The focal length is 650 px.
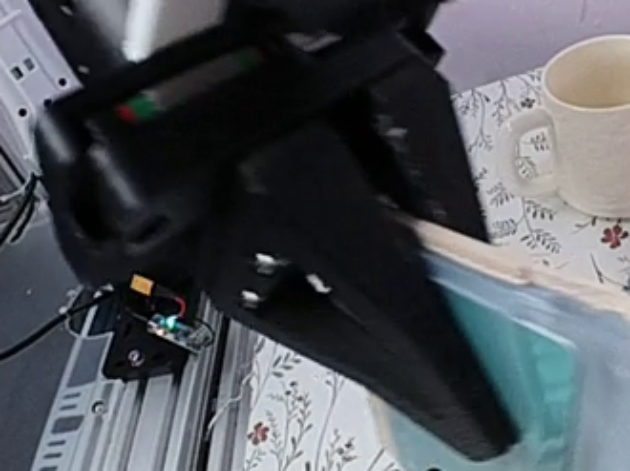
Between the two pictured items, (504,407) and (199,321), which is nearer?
(504,407)

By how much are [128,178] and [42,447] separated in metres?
0.41

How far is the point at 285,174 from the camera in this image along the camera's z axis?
0.364 feet

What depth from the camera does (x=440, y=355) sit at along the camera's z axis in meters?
0.12

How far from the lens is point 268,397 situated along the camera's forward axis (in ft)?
1.32

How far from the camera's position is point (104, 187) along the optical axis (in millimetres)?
108

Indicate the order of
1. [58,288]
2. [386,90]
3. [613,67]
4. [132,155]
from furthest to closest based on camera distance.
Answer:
[58,288] > [613,67] > [386,90] > [132,155]

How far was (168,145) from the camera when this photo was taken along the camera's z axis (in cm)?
10.8

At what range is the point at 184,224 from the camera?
118 mm

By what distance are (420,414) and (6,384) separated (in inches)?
18.86

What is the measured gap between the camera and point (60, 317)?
546mm

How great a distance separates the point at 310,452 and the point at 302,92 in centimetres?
28.4

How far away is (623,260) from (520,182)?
8.7 cm

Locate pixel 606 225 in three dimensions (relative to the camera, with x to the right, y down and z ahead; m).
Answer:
(0.188, -0.003, 0.393)

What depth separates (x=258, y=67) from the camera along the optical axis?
0.393 ft

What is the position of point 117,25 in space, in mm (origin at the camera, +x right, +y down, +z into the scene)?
(-44, -46, 135)

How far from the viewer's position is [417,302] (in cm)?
11.9

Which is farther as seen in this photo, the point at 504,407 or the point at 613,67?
the point at 613,67

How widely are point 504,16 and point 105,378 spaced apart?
1.601 ft

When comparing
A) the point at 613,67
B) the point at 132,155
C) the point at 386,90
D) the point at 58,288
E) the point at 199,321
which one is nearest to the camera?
the point at 132,155

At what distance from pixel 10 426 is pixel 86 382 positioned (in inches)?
3.03

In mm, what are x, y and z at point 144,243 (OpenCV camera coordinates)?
(-32, 2, 118)

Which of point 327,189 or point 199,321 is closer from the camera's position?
point 327,189
